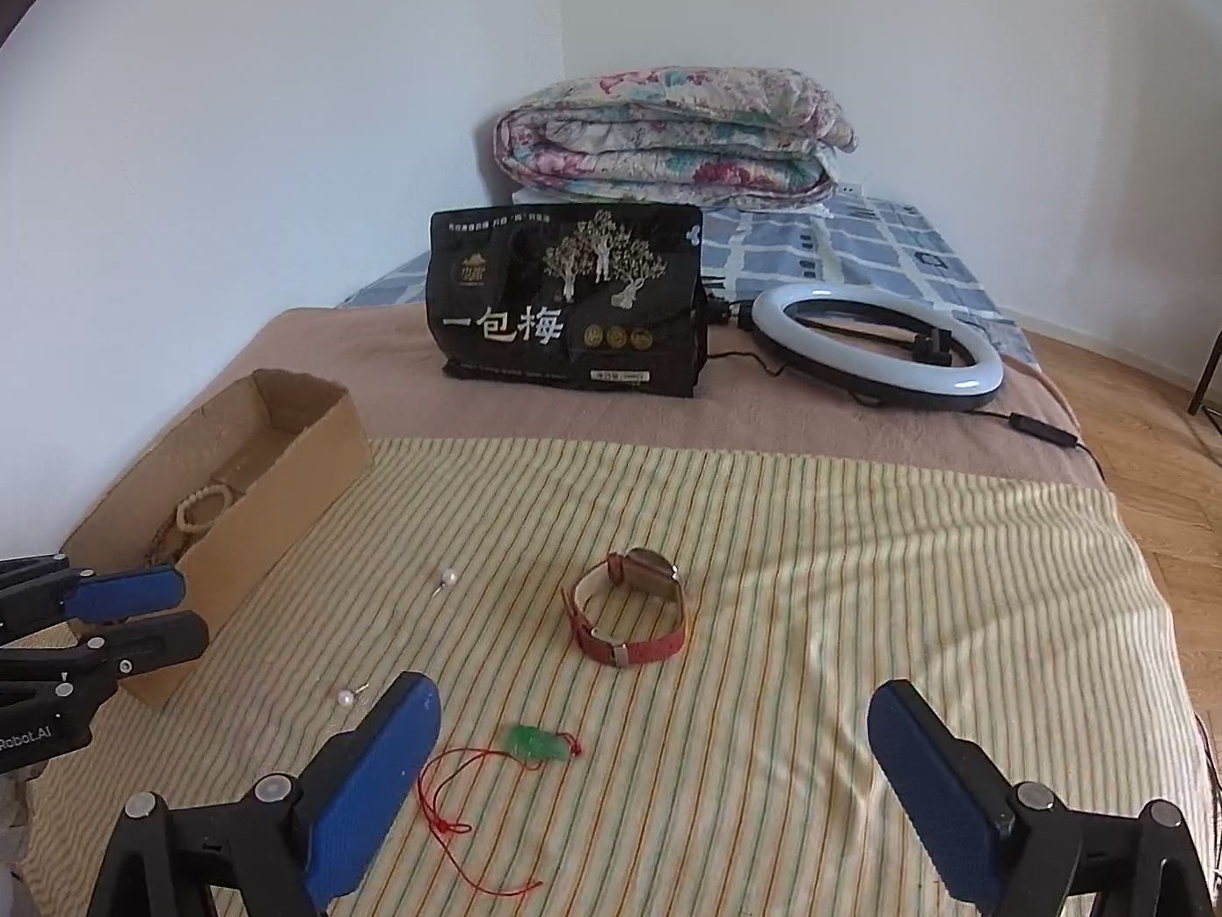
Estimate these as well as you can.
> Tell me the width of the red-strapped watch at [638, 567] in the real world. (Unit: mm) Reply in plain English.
The breadth of the red-strapped watch at [638, 567] is about 57 millimetres.
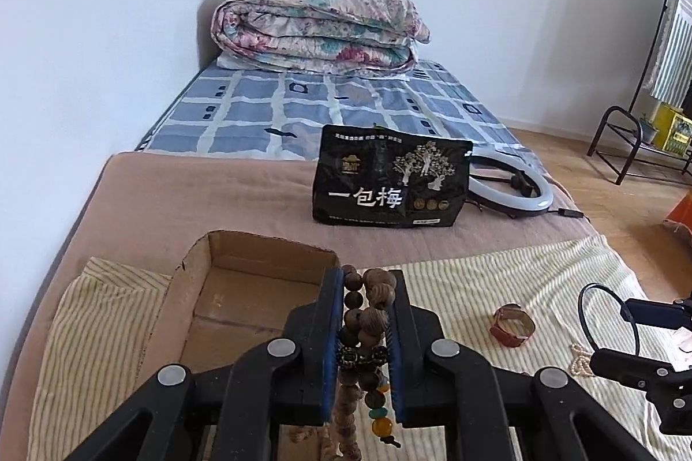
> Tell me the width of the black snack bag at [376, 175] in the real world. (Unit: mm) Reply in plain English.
The breadth of the black snack bag at [376, 175] is about 146 millimetres.
